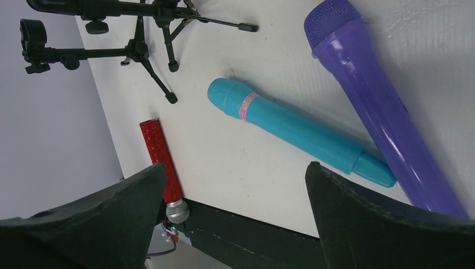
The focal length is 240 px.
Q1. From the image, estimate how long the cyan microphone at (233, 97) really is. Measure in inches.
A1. 9.0 inches.

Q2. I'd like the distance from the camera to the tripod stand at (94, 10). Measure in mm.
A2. 248 millimetres.

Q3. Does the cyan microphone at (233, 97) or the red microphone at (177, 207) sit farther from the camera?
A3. The red microphone.

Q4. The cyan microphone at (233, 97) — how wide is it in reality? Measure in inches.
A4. 1.3 inches.

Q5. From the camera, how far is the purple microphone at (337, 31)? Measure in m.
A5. 0.188 metres.

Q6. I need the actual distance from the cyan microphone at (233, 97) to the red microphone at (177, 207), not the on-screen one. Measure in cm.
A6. 32.8 centimetres.

